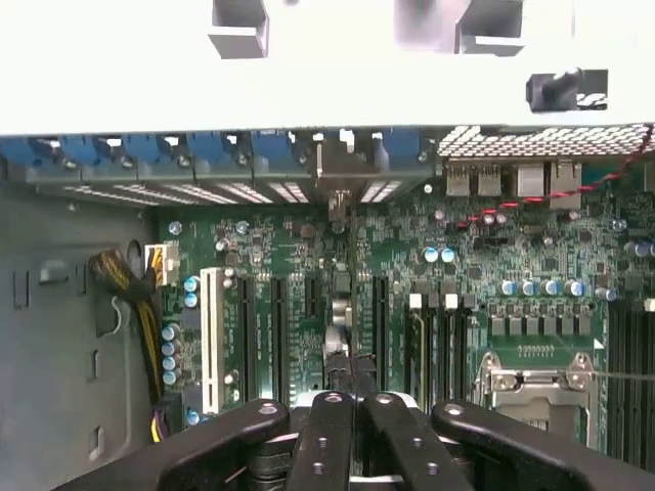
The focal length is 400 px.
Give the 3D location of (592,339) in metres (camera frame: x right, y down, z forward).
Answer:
(0.163, 0.054, 0.244)

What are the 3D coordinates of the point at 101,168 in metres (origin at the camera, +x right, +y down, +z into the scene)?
(-0.078, -0.029, 0.139)

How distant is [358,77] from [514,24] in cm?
18.4

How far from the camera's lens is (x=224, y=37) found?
22.4cm

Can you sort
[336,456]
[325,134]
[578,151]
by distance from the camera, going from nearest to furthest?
1. [336,456]
2. [325,134]
3. [578,151]

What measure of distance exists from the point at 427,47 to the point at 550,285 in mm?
167

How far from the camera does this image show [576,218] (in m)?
0.23

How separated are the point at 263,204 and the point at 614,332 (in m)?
0.23

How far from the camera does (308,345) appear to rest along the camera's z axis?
24.8cm

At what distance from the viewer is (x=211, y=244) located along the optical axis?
9.77 inches

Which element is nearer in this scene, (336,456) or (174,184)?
(336,456)

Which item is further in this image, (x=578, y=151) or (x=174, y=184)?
(x=578, y=151)

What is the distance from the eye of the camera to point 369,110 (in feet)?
0.31

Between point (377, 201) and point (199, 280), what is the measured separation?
0.385 feet

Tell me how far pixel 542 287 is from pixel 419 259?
7.6cm

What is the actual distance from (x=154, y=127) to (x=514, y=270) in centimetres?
21.8

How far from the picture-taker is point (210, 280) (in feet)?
0.77

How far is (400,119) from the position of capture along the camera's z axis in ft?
0.31

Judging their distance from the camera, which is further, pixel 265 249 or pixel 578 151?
pixel 265 249

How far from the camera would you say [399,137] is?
0.410 feet

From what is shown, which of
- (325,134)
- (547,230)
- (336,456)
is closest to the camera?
(336,456)

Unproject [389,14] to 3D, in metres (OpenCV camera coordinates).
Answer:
(0.040, -0.152, 0.257)

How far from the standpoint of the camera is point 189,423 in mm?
246
